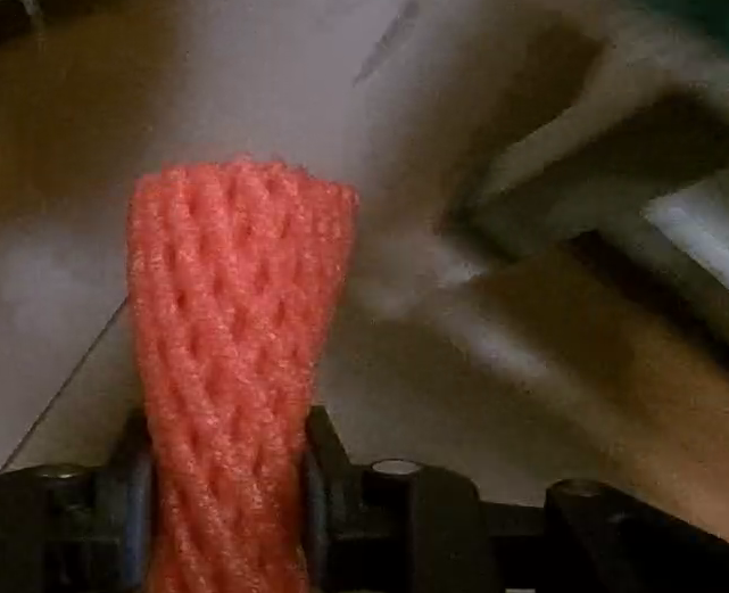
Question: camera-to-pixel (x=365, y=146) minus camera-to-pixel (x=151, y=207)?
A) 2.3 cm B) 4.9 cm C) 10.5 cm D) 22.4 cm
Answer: D

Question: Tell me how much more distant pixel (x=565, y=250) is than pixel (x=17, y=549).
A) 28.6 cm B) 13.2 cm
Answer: A

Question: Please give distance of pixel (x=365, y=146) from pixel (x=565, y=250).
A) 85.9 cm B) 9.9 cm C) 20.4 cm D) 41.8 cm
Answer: B

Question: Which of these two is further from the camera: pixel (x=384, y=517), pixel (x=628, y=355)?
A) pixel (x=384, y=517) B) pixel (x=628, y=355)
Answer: B

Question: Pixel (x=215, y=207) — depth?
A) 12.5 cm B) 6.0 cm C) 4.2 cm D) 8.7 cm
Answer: A

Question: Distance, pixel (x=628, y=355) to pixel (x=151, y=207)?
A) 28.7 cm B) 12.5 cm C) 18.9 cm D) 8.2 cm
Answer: A

